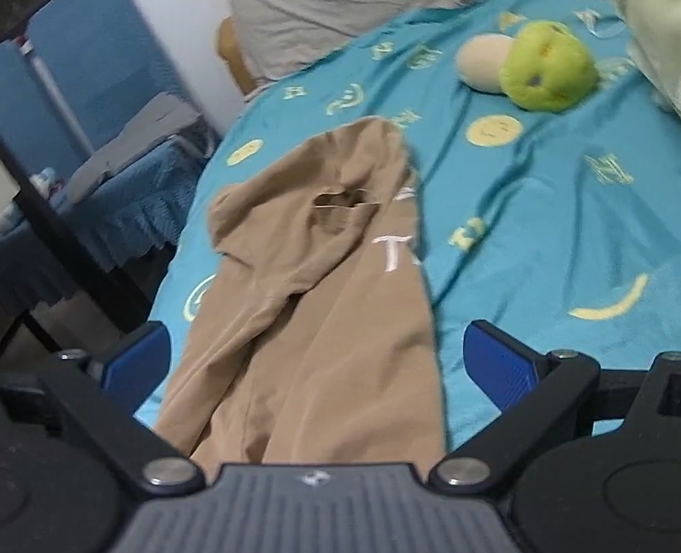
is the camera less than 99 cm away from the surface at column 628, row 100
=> yes
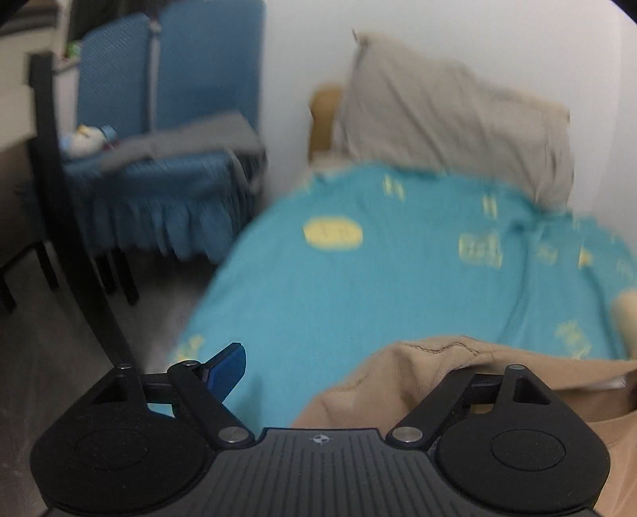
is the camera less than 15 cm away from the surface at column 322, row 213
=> no
